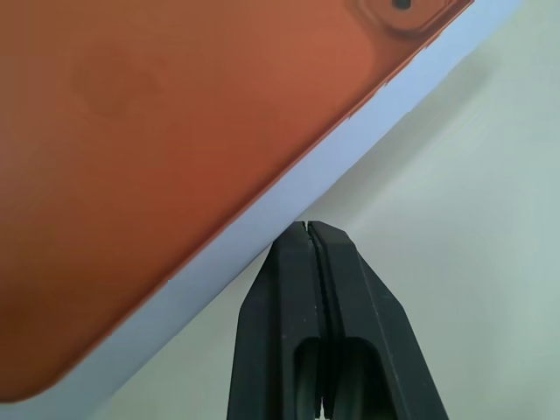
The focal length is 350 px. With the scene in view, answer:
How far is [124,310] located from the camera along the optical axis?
7.2 cm

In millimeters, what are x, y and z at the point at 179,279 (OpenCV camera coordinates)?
(-20, 14, 71)

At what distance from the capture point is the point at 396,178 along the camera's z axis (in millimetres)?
140

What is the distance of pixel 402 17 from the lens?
0.093m

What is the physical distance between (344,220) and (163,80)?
81 millimetres

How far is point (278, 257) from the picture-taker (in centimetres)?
7.4

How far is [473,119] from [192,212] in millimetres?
135

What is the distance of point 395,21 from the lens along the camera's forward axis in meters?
0.092

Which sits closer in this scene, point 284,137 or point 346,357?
point 346,357

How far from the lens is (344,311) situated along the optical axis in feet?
0.203

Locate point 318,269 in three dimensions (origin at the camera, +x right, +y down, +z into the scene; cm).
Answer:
(0.9, 1.3, 7.4)

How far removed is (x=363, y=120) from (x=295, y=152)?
1.8 cm

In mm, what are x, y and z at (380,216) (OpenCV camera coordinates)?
(41, 3, 136)

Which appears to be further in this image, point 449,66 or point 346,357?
point 449,66

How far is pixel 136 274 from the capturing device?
7.3 centimetres

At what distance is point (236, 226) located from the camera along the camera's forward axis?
7.5 centimetres

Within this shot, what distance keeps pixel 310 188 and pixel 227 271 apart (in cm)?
2.7

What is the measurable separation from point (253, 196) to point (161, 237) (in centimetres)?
2.2

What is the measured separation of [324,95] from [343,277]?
45 mm

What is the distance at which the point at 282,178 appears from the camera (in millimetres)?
77

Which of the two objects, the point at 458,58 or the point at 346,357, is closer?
the point at 346,357
